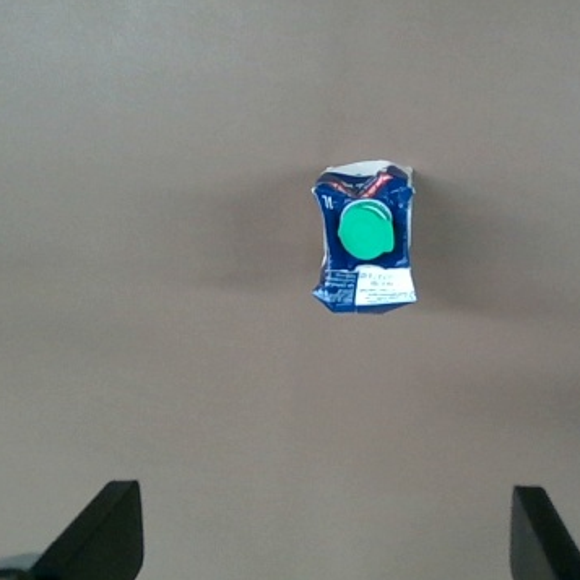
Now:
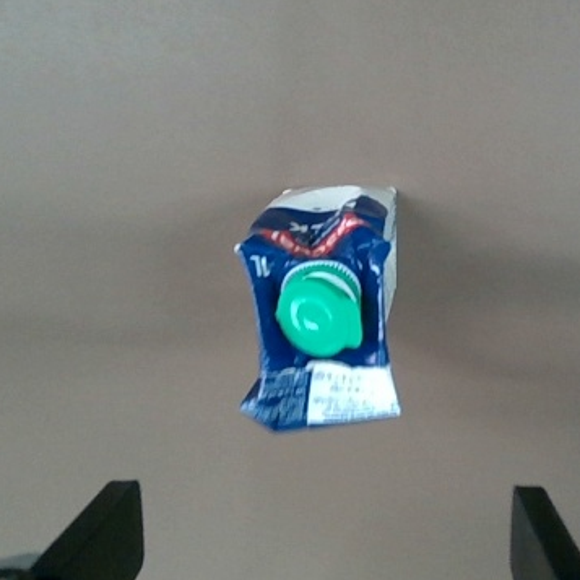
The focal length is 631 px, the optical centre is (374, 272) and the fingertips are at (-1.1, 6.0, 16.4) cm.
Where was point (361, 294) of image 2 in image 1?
[393, 221]
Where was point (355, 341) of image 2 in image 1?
[389, 248]
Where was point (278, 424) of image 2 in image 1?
[336, 306]
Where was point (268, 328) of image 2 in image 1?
[332, 241]
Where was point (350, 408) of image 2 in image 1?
[384, 295]
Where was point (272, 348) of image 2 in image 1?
[334, 253]
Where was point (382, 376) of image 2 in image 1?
[406, 274]
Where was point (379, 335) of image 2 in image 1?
[403, 248]
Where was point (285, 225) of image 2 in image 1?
[339, 181]
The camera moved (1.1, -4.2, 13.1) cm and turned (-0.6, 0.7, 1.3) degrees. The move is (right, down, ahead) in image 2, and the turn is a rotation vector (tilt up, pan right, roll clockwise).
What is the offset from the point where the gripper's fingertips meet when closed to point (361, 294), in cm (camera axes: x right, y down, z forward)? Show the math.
Match in image 1: (393, 221)
Lens distortion: small
With the camera's turn undone = (393, 221) rotated by (0.6, -0.7, -1.3) degrees = (384, 214)
Parallax in y = 214 - 294 = -80 px
Pixels from centre = 214 - 272 = -58 px
Depth = (focal length · move down - pixels from centre · move ahead) / parallax = (631 · (-4.2) - (-58) · 13.1) / (-80) = (-2650.2 - (-759.8)) / (-80) = -1890.4 / (-80) = 23.6 cm
Right of the camera = (x - centre x) · depth / focal length = (361 - 374) · 23.6 / 631 = -0.5 cm
Down from the camera = (y - centre y) · depth / focal length = (294 - 272) · 23.6 / 631 = 0.8 cm
Offset = (right, down, depth) - fingertips = (-0.5, 0.8, 23.6) - (-1.1, 6.0, 16.4) = (0.6, -5.2, 7.2) cm
If I closed now, would that point be between the fingertips? no
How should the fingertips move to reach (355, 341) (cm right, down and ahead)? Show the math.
Match in image 1: (389, 248)
Lens distortion: small
With the camera's turn undone = (389, 248) rotated by (0.6, -0.7, -1.3) degrees = (381, 241)
Parallax in y = 241 - 341 = -100 px
Pixels from centre = 241 - 272 = -31 px
Depth = (focal length · move down - pixels from centre · move ahead) / parallax = (631 · (-4.2) - (-31) · 13.1) / (-100) = (-2650.2 - (-406.1)) / (-100) = -2244.1 / (-100) = 22.4 cm
Right of the camera = (x - centre x) · depth / focal length = (355 - 374) · 22.4 / 631 = -0.7 cm
Down from the camera = (y - centre y) · depth / focal length = (341 - 272) · 22.4 / 631 = 2.4 cm
Offset = (right, down, depth) - fingertips = (-0.7, 2.4, 22.4) - (-1.1, 6.0, 16.4) = (0.4, -3.6, 6.0) cm
If I closed now, would that point be between the fingertips? no
